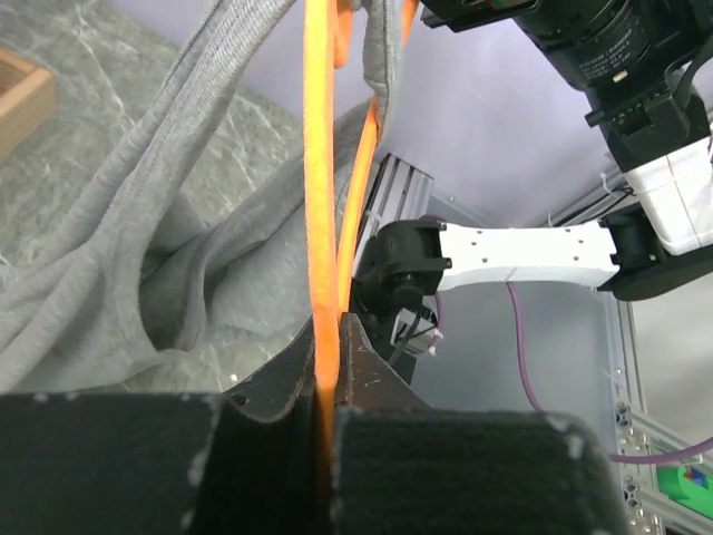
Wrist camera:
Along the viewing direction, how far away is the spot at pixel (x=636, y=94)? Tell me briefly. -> 270 millimeters, roughly.
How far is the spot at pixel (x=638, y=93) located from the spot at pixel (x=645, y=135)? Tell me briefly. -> Best guess: 36 millimeters.
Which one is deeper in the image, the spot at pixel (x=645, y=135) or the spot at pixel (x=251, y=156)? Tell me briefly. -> The spot at pixel (x=251, y=156), I'd say.
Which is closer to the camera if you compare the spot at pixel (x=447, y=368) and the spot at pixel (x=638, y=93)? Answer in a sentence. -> The spot at pixel (x=638, y=93) is nearer.
